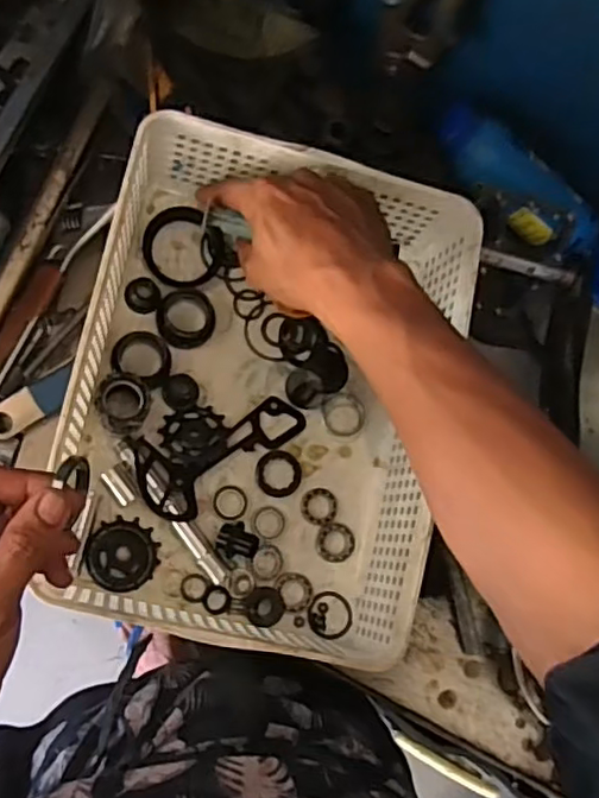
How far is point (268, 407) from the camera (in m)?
0.46
